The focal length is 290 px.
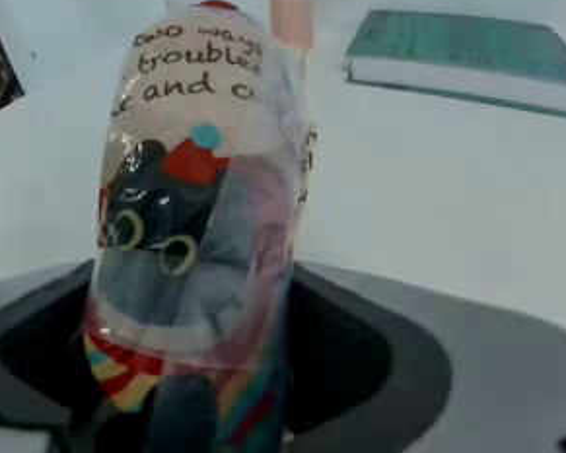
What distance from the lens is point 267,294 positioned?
0.090 metres

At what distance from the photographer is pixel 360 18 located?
37.7 cm

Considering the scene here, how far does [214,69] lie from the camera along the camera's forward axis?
0.085m

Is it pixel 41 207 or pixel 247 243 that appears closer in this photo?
pixel 247 243

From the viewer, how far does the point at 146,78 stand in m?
0.081

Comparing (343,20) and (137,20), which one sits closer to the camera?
(343,20)

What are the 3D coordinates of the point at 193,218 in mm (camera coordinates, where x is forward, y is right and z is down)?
(77, -23, -1)

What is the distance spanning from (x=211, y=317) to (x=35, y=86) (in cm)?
117.9

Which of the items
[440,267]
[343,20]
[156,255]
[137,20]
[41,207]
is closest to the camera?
[156,255]

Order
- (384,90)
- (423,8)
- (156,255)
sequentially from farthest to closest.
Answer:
(423,8), (384,90), (156,255)

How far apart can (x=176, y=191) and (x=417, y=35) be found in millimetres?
347

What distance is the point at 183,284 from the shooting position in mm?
74

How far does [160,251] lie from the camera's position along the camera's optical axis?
0.244 ft

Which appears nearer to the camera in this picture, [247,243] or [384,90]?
[247,243]

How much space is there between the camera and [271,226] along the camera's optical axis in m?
0.090

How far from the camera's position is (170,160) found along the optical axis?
0.077 meters

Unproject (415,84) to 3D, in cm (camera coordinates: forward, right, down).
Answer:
(27.3, 13.9, -12.9)

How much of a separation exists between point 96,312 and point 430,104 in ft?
0.996

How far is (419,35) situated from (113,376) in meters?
0.388

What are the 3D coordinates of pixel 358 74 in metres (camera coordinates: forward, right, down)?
(0.290, 0.088, -0.152)

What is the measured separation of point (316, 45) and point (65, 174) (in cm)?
36.3

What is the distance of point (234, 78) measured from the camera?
0.286 feet

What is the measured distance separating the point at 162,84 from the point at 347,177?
160 mm
